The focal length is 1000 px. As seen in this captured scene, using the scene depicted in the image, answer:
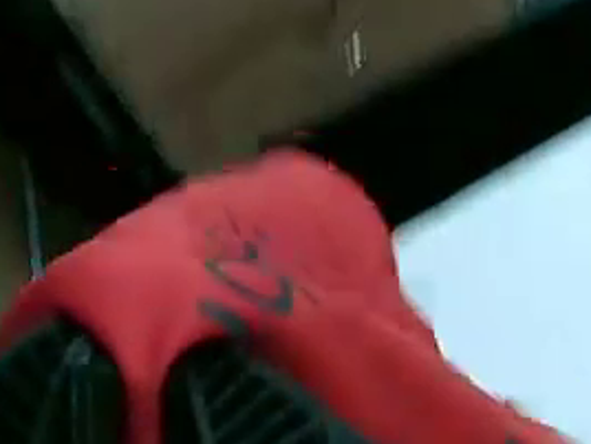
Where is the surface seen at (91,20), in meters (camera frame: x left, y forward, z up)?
(0.254, 1.227, 0.252)

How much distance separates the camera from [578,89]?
46.81 inches

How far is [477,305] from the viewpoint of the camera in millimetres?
502

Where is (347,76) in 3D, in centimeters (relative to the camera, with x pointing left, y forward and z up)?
(-7.4, 145.0, 20.9)

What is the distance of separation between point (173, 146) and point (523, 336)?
3.256ft

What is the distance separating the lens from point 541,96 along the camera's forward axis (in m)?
1.185

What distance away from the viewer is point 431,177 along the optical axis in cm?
123.1

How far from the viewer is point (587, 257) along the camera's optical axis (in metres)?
0.497

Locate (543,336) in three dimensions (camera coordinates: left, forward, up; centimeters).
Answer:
(-11.1, 48.1, -5.1)

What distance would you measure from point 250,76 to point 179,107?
0.353ft

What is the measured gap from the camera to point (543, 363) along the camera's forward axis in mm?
473

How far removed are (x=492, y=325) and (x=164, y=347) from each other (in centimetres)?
38.8

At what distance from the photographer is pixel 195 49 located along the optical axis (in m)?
1.323

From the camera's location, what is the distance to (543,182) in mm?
533

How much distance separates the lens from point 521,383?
1.545ft
